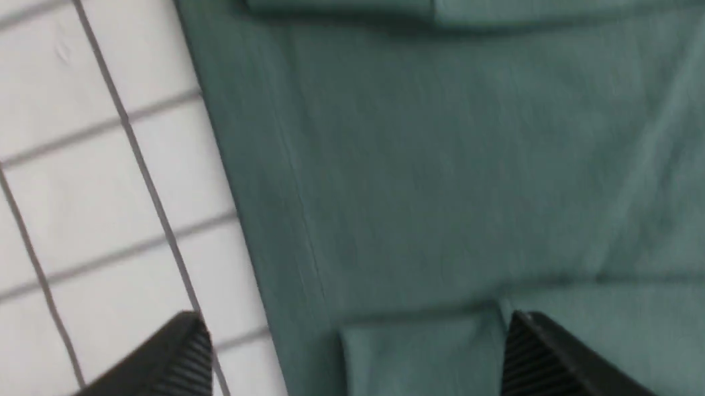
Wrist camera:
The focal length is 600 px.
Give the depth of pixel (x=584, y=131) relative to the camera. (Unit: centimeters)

21.4 cm

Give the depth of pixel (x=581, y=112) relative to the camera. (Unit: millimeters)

214 mm

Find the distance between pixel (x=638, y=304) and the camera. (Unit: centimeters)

22.6 cm

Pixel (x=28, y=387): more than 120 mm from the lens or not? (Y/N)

Y

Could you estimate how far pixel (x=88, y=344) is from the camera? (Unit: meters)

0.221 m

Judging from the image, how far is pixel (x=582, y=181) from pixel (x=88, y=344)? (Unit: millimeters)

188 mm

